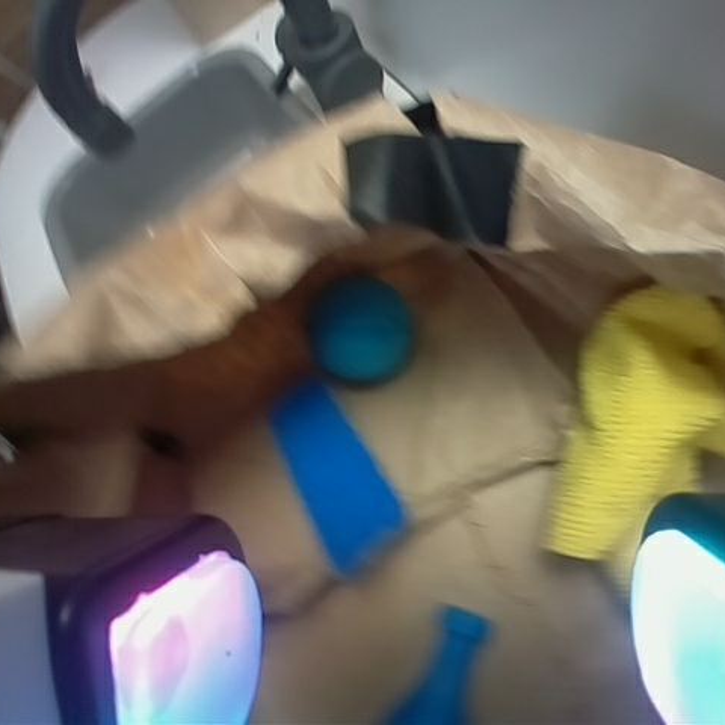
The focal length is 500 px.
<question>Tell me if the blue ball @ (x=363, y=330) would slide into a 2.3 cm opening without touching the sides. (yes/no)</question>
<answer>No.</answer>
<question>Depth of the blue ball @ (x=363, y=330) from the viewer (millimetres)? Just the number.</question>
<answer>176</answer>
